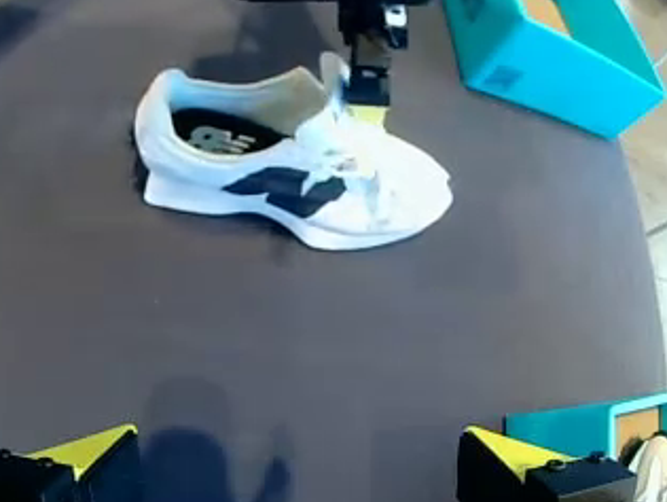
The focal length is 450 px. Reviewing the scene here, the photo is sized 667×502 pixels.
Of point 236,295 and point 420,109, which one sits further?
point 420,109

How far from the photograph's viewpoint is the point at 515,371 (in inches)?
16.93

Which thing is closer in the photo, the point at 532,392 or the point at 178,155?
the point at 178,155

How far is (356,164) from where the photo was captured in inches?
13.91

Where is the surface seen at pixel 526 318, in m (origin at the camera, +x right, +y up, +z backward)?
(0.213, -0.072, -0.455)

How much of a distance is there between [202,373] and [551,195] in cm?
46.8

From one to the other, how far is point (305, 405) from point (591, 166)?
537 mm

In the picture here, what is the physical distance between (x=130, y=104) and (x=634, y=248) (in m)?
0.690

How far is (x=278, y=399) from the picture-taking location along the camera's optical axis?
0.355m

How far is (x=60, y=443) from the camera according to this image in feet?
0.943

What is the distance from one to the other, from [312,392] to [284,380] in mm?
26

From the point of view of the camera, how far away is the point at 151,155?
12.56 inches

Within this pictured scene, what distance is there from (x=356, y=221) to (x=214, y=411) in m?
0.200

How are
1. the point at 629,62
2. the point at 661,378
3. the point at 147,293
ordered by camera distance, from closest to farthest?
the point at 147,293 < the point at 661,378 < the point at 629,62

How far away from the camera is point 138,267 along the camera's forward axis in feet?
1.169

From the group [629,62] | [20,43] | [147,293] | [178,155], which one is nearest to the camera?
[178,155]

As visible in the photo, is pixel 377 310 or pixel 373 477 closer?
pixel 373 477

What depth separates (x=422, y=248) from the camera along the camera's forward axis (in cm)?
44.3

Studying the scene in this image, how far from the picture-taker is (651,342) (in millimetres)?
516

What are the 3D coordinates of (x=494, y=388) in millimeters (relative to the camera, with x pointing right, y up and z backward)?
(165, -137, -416)

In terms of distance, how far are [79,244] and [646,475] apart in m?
0.649

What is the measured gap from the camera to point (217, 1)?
1.591 feet

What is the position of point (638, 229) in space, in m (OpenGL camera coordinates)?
(0.477, 0.039, -0.579)
